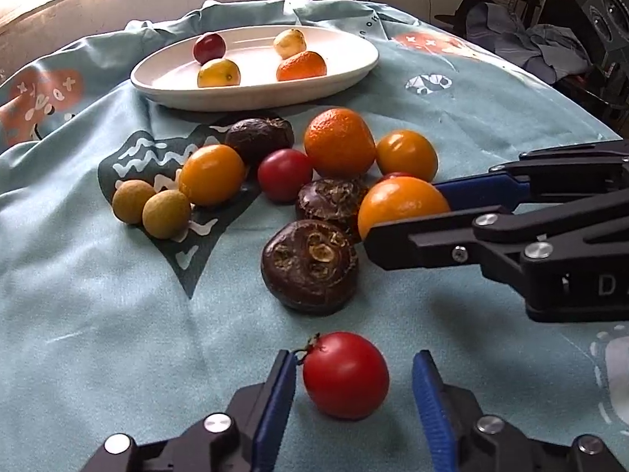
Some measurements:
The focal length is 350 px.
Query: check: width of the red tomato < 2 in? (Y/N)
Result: Y.
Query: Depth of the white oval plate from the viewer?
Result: Around 10.1 in.
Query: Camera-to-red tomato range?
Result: Around 4.3 in.
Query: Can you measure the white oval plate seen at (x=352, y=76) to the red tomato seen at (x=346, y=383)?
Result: Around 9.7 in.
